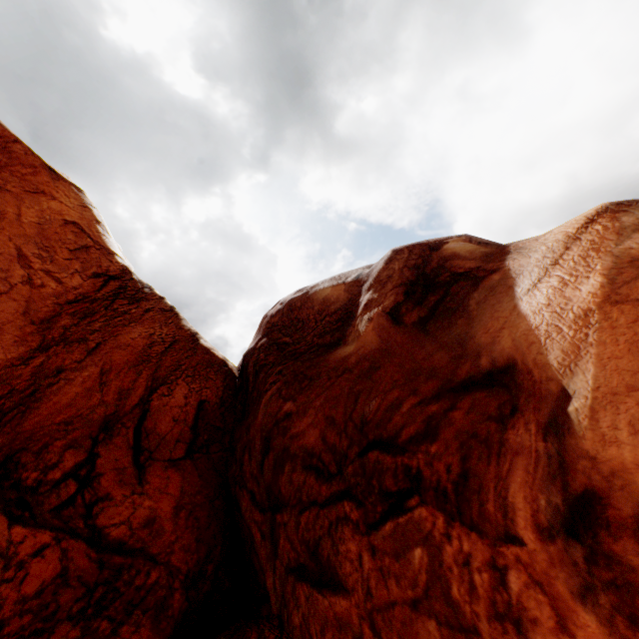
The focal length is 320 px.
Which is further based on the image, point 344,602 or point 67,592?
point 67,592

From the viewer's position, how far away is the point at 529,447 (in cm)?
427

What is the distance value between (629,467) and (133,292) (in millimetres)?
12945

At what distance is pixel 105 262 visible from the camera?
1081cm

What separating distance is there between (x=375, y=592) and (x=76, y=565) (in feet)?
21.5

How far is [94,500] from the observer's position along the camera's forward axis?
304 inches

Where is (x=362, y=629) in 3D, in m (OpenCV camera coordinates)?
(0.69, 4.94, 5.09)

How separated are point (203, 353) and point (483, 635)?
1102cm

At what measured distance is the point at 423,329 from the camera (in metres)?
7.27

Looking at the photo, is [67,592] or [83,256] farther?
[83,256]

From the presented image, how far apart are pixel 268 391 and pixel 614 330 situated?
861 cm

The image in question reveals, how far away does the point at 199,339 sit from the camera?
41.9 feet

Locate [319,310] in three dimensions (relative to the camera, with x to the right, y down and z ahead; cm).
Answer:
(-2, -35, 1187)

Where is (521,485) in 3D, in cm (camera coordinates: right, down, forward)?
(254, 209, 402)

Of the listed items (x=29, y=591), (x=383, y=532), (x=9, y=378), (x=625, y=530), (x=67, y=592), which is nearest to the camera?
(x=625, y=530)

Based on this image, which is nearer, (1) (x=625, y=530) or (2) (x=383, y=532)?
(1) (x=625, y=530)

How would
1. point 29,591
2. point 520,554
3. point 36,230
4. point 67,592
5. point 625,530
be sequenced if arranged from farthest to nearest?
point 36,230
point 67,592
point 29,591
point 520,554
point 625,530

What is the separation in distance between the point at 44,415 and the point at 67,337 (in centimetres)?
232

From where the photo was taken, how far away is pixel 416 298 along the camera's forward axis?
7.92 meters

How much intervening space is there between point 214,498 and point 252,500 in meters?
2.10

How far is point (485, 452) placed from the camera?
481 cm

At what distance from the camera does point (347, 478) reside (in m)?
6.11

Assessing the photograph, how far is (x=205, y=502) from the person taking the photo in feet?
32.7
